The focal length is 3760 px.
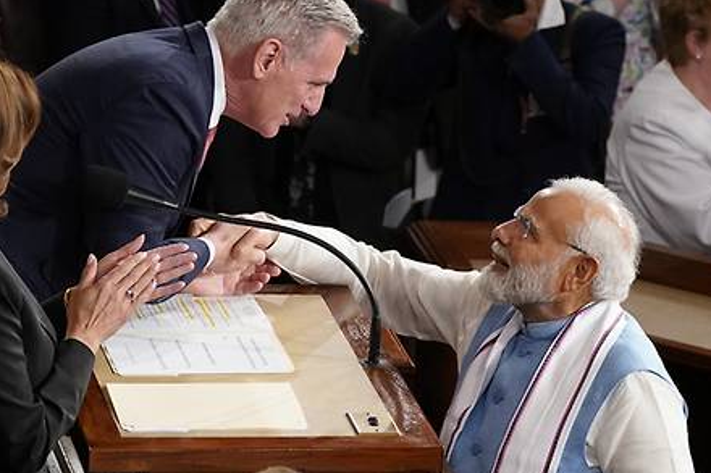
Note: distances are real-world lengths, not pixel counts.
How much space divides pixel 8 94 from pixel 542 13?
536 centimetres

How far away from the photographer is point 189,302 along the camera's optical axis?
6347mm

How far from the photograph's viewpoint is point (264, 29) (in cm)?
670

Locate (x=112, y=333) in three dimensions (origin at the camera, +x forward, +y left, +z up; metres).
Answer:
(5.50, 0.36, -0.14)

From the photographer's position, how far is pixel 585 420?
20.7 feet

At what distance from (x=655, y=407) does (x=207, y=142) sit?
1032 mm

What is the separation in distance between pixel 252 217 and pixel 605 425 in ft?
2.40

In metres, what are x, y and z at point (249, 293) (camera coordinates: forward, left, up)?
(6.56, 0.18, -0.10)

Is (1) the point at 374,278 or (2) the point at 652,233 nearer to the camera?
(1) the point at 374,278

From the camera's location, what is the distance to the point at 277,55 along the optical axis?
22.1 ft

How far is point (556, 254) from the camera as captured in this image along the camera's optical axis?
260 inches

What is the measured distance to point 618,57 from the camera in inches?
410

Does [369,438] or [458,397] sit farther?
[458,397]

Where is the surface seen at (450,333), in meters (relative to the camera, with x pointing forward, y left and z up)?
(7.28, -0.18, -0.19)

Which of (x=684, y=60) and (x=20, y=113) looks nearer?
(x=20, y=113)

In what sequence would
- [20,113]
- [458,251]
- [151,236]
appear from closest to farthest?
[20,113]
[151,236]
[458,251]

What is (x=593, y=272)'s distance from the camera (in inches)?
260

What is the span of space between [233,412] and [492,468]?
1.08 metres

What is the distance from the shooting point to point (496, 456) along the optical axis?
642cm

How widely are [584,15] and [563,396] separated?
415 cm

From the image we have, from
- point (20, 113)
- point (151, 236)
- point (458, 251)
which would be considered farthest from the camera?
point (458, 251)

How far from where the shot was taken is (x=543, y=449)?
6315 millimetres

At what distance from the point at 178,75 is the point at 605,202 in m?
0.80
